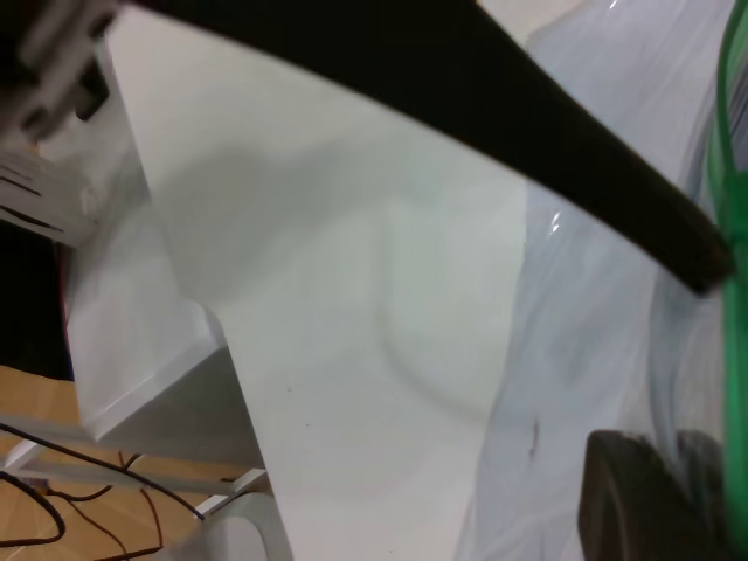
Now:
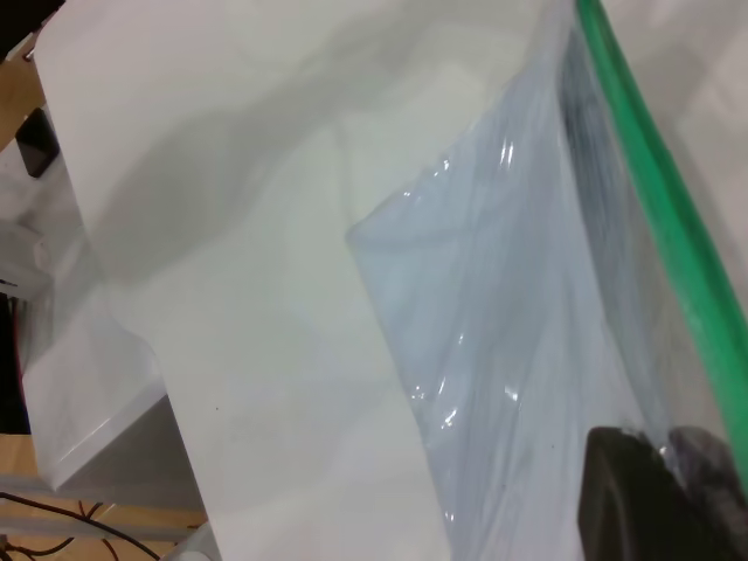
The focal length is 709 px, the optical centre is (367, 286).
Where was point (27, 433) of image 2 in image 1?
[70, 379]
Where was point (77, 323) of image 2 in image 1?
[124, 274]
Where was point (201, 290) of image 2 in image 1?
[274, 266]
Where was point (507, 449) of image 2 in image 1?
hidden
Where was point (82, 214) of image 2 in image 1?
[146, 172]
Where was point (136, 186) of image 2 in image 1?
[205, 146]
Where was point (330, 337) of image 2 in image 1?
[418, 331]
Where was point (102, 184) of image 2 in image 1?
[168, 141]
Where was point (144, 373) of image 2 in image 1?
[191, 331]
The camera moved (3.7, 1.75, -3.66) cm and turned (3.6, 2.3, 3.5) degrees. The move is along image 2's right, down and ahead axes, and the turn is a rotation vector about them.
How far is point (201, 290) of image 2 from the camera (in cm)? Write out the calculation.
In image 1: (274, 266)
Lens distortion: small
Without the rotation = (274, 266) rotated by (-3.6, -2.3, -3.5) degrees = (245, 317)
Parallax in x = 245 - 201 = 44 px
Pixels from centre = 245 - 367 = -122 px
Depth = (focal length * move right - pixels from centre * move ahead) / parallax = (709 * 3.7 - (-122) * (-3.66)) / 44 = (2623.3 - 446.52) / 44 = 2176.78 / 44 = 49.5 cm
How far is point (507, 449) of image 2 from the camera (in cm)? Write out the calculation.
In image 1: hidden, so can't triangulate
Estimated depth ~ 33.6 cm
